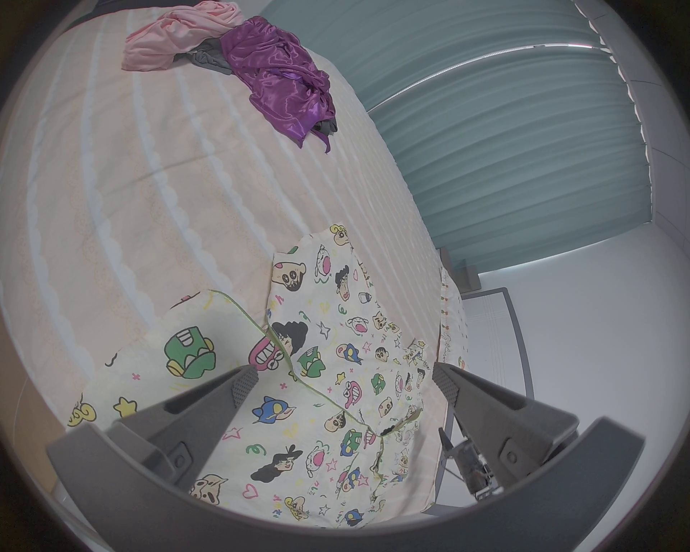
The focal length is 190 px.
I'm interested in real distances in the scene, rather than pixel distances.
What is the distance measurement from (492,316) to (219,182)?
1.53 meters

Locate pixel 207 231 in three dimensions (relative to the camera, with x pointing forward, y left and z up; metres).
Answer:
(0.175, 0.151, 0.049)

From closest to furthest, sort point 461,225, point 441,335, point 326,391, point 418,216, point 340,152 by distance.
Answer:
point 326,391 → point 340,152 → point 441,335 → point 418,216 → point 461,225

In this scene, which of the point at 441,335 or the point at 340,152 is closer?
the point at 340,152

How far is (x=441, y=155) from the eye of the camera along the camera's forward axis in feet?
3.62

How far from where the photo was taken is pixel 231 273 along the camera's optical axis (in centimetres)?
18.9

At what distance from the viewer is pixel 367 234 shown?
0.46m

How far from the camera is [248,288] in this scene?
201 mm

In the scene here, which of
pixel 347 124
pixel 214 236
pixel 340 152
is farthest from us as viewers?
pixel 347 124

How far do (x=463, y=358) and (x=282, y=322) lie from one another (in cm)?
92.0

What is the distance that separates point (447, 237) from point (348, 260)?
4.882ft

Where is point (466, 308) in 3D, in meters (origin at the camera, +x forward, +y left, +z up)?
(1.250, -0.936, -0.249)

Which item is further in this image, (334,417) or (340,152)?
(340,152)

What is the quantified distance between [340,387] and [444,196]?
151.7cm

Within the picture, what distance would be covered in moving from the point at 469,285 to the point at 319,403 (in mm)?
1598

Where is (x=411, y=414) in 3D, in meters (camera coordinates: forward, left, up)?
(0.378, -0.167, -0.342)

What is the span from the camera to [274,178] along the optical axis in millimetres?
266

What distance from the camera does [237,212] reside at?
208 mm

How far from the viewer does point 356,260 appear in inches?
14.52

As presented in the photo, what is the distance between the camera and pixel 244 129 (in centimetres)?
23.2

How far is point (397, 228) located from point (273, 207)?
518 mm

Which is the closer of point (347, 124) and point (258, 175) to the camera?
point (258, 175)

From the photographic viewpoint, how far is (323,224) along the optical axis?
33.3cm
